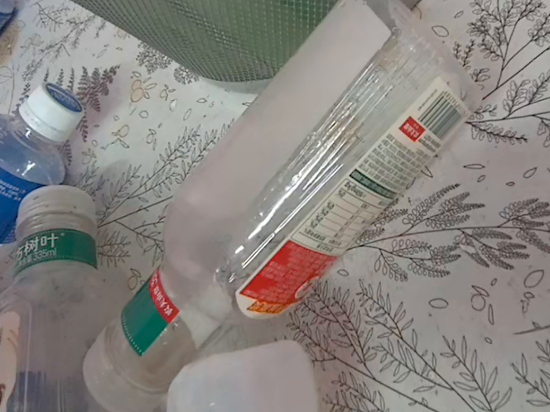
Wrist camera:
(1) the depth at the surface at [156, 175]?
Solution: approx. 351 mm
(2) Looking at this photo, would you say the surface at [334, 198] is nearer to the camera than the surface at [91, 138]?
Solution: yes
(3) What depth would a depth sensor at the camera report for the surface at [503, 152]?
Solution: approx. 227 mm
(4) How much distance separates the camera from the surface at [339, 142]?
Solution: approx. 204 mm
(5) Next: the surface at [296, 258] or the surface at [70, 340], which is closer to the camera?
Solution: the surface at [296, 258]
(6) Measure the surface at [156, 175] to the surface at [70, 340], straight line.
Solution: approx. 102 mm
